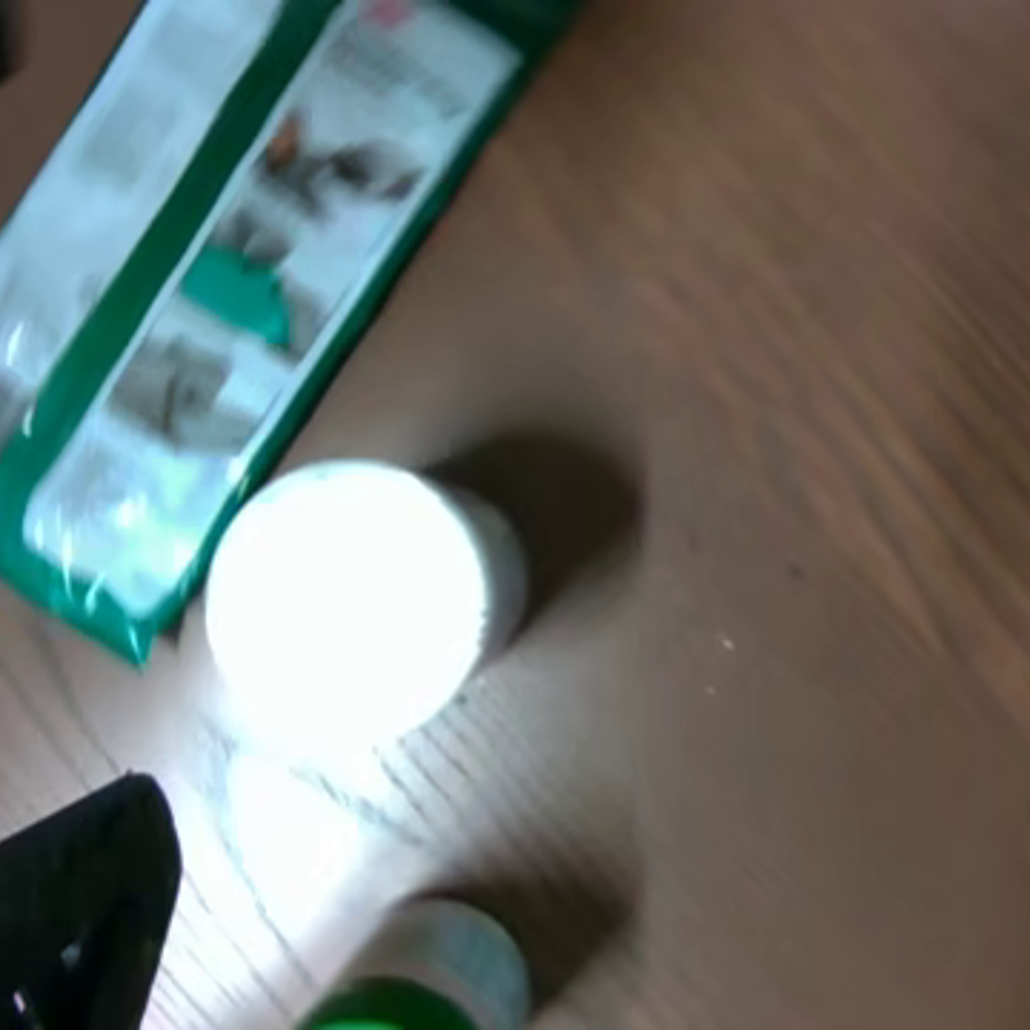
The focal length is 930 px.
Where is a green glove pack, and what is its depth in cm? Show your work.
Position in the image: (95, 404)
Edge pixels: (61, 143), (358, 337)
Span in pixels = sqrt((358 - 61)^2 + (337 - 143)^2) = 355 px
True span: about 13.4 cm
Depth = focal length * true span / span in pixels = 930 * 13.4 / 355 = 35.1 cm
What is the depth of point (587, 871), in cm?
33.6
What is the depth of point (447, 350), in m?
0.34
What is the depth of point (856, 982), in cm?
32.9
